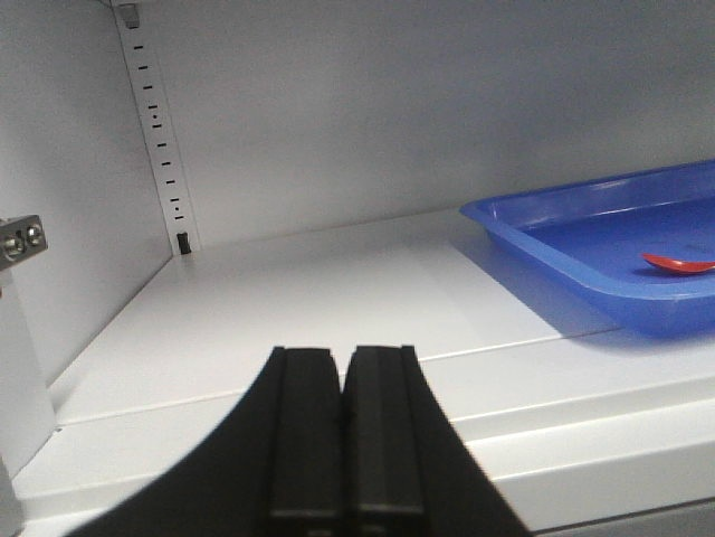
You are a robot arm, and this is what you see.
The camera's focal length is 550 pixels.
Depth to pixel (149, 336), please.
36.7 centimeters

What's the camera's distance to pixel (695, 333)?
24.9 centimeters

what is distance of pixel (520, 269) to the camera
38.1 centimeters

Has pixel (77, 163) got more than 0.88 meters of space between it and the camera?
no

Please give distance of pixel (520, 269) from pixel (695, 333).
13.9 centimeters

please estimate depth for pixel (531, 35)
59.1 centimeters

